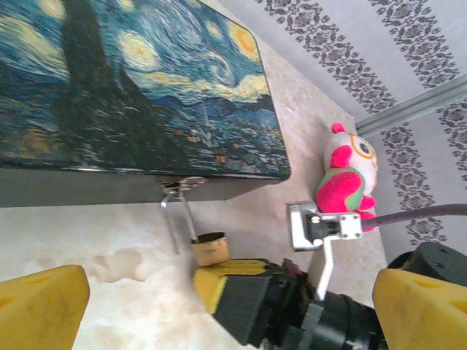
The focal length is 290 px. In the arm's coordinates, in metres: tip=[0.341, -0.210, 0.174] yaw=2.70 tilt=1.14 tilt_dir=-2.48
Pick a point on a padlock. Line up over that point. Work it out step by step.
Padlock: pixel (210, 250)
Spot straight below the gripper: (122, 296)
Offset right in the image ≈ 0.096 m
Offset up in the image ≈ 0.048 m
Image right, in the arm's axes = (cos(yaw), sin(yaw)) = (cos(2.70), sin(2.70)) = (-0.904, 0.427)
Image up, in the arm's axes = (-sin(yaw), cos(yaw)) = (-0.427, -0.904)
Move = offset right × image right + offset up × image up = 0.096 × (-0.904, 0.427) + 0.048 × (-0.427, -0.904) = (-0.107, -0.002) m
New position = tip + move = (0.341, -0.210) + (-0.107, -0.002) = (0.234, -0.212) m
Length of the move = √((-0.107)² + (-0.002)²) = 0.107 m
Already lined up (within 0.02 m)? 0.107 ≥ 0.02, so no
